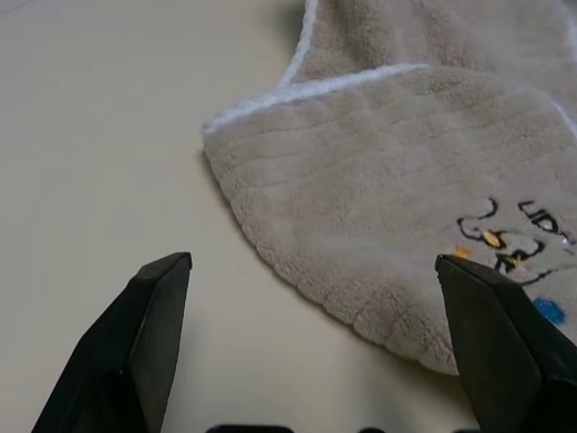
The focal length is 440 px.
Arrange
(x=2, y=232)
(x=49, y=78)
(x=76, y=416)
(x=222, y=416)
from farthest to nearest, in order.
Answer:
(x=49, y=78), (x=2, y=232), (x=222, y=416), (x=76, y=416)

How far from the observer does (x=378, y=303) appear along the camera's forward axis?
0.571 ft

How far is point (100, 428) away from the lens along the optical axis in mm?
72

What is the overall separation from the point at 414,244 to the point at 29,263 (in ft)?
0.59

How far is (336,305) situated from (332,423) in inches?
1.72

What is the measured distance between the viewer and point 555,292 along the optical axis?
17.4 cm

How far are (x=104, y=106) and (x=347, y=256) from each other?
0.20m

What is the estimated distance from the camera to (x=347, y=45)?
0.910 feet

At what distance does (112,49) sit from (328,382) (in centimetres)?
29.9

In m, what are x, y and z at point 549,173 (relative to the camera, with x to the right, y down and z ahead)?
(0.135, -0.022, 0.230)

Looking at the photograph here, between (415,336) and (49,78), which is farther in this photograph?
(49,78)

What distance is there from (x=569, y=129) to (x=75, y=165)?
0.902 ft

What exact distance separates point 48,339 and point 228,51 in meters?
0.24

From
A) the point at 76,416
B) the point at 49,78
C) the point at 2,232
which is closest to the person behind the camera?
the point at 76,416

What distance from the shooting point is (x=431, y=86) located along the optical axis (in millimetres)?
251

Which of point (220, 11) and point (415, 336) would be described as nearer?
point (415, 336)

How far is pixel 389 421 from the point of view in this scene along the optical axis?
0.15 meters

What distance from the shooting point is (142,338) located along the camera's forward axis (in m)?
0.08

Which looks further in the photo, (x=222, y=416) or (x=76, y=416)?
(x=222, y=416)

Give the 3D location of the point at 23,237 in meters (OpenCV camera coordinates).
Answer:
(-0.132, 0.010, 0.211)

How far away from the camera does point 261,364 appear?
168 mm

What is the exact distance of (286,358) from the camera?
6.67 inches

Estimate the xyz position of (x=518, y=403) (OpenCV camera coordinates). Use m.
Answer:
(0.042, 0.034, 0.081)
